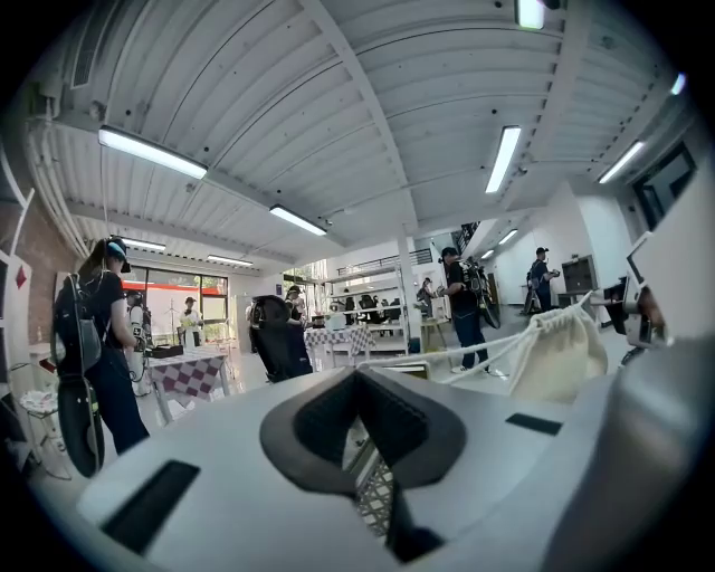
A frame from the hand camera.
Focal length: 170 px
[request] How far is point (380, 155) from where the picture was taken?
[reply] Point (380, 155) sits about 1.862 meters away.
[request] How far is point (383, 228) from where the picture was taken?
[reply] Point (383, 228) sits about 3.977 meters away.
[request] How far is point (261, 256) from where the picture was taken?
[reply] Point (261, 256) sits about 4.170 meters away.
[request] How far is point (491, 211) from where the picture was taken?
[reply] Point (491, 211) sits about 3.067 meters away.
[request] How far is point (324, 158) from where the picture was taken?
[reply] Point (324, 158) sits about 1.811 meters away.
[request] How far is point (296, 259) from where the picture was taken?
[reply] Point (296, 259) sits about 4.954 meters away.
